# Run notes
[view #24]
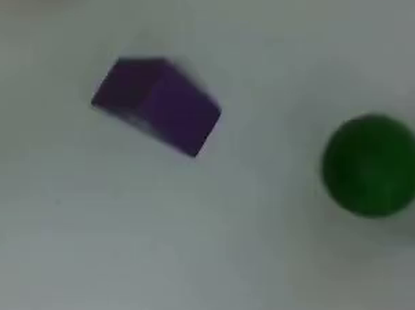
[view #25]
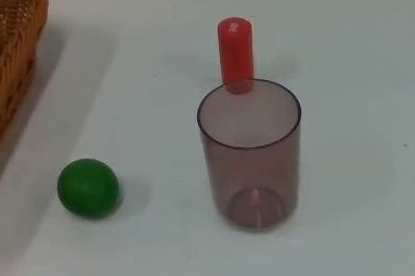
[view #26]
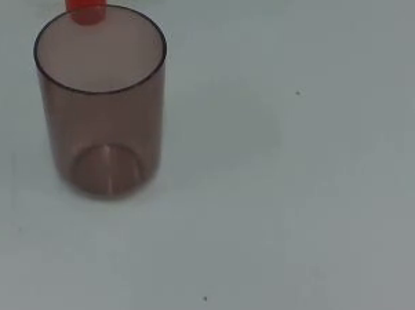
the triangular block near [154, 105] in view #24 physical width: 3.3 cm.
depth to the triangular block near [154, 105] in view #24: 37.3 cm.
